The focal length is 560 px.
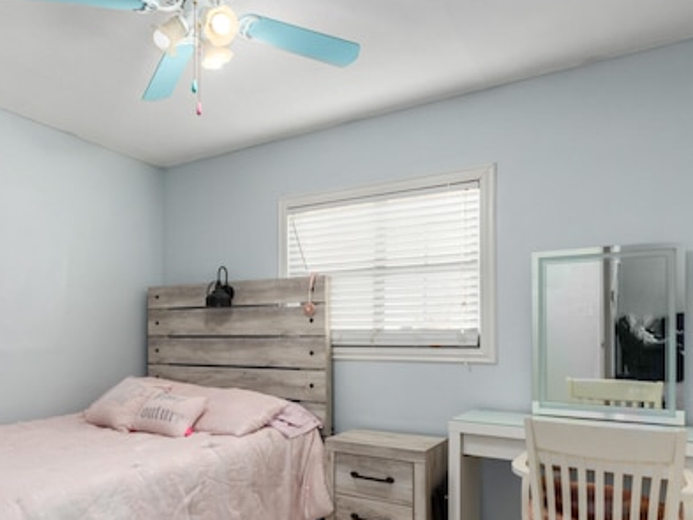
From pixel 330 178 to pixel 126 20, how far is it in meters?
1.63

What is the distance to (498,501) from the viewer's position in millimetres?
2984

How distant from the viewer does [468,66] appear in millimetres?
2931

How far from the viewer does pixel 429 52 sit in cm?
276

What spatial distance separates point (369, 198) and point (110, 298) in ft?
6.33

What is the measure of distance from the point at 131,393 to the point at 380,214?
1845 mm

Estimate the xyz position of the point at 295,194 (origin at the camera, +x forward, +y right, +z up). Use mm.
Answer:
(3746, -352, 428)

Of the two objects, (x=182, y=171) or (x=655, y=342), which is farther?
(x=182, y=171)

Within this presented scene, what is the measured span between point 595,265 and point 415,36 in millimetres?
1364

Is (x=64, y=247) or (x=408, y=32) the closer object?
(x=408, y=32)

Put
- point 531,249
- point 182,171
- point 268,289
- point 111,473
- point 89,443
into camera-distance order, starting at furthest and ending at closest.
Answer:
1. point 182,171
2. point 268,289
3. point 531,249
4. point 89,443
5. point 111,473

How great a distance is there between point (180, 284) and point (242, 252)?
57cm

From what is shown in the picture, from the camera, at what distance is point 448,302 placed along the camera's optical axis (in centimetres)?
325

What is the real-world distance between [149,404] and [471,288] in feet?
6.21

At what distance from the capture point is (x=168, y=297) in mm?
3949

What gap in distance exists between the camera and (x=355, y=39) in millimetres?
2611

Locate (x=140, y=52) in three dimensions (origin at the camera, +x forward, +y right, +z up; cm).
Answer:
(256, -96, 96)

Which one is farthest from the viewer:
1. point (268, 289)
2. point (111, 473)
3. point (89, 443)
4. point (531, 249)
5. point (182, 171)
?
point (182, 171)

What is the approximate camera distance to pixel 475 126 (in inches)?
127

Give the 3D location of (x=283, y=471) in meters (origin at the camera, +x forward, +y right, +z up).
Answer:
(2.85, -0.34, -1.11)

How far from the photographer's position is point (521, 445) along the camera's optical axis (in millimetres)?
2587

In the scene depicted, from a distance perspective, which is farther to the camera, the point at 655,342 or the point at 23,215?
the point at 23,215

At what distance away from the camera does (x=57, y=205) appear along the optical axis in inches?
136
